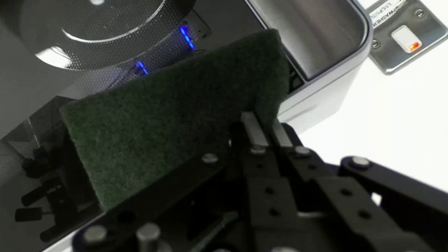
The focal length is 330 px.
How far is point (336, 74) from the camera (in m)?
0.170
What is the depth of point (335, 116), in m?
0.420
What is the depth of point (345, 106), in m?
0.417
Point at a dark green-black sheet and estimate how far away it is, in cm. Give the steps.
Location: (173, 121)
Edges: (80, 161), (289, 67)
Size in pixels = sqrt((289 - 80)^2 + (161 - 67)^2) = 229 px
True size ≈ 11.6 cm
Depth = focal length * true size / size in pixels = 330 * 11.6 / 229 = 16.7 cm
